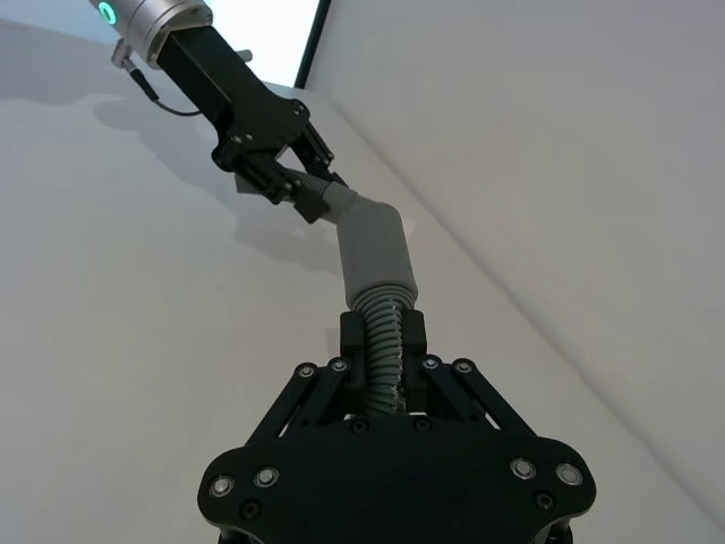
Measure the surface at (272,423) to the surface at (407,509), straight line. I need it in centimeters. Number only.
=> 5.0
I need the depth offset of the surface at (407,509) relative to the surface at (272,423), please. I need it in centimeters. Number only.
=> -3.2
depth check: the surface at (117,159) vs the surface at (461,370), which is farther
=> surface at (117,159)
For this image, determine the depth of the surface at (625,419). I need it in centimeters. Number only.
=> 45.1
